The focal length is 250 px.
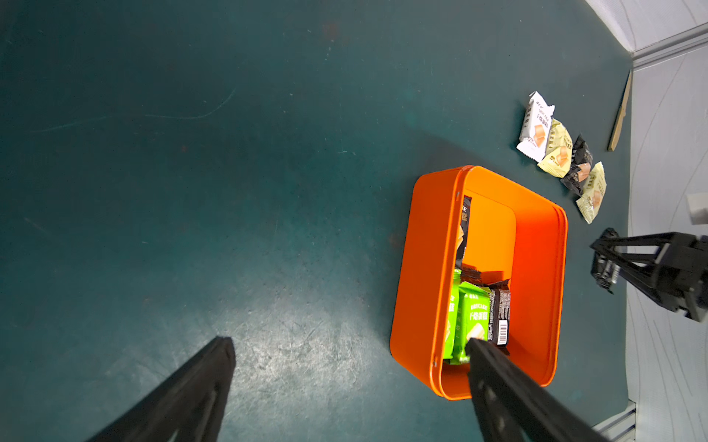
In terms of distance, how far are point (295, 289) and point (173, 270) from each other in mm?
81

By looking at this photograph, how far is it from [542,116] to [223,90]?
397 millimetres

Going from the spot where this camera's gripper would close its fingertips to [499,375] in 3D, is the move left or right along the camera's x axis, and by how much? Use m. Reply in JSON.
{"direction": "right", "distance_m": 0.047}

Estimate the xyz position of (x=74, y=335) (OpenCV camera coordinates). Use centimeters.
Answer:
(-15.4, 6.3, 13.8)

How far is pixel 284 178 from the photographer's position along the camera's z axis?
0.629ft

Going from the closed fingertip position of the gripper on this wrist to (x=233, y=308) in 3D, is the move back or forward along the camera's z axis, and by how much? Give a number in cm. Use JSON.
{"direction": "forward", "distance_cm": 7.9}

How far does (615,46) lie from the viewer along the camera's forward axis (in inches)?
20.02

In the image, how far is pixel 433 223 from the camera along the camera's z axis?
21.7 cm

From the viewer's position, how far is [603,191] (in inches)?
17.37

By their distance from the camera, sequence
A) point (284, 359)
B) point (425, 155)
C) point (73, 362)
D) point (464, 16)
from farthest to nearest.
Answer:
1. point (464, 16)
2. point (425, 155)
3. point (284, 359)
4. point (73, 362)

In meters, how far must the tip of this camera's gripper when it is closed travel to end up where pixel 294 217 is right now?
0.12

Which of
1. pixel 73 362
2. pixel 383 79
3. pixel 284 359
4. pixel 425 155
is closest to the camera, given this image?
pixel 73 362

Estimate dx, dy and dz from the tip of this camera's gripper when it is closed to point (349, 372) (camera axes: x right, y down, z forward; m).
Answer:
(-0.002, 0.077, 0.120)

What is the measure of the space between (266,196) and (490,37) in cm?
33.6

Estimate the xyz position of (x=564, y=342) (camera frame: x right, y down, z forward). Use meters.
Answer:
(0.331, 0.186, 0.385)

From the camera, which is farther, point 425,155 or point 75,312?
point 425,155

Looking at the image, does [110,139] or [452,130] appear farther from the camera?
[452,130]

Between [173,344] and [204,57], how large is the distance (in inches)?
7.05

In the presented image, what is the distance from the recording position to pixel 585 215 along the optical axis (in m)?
0.42

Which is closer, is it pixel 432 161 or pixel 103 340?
pixel 103 340

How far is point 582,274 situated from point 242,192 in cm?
54.3

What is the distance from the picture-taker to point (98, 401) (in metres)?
0.14

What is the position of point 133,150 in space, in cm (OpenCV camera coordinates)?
(-13.3, -3.7, 15.1)

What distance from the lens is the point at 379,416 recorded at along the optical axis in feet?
0.75

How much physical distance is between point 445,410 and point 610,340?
0.45 metres

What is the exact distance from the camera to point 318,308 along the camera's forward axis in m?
0.20

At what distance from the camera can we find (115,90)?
0.15m
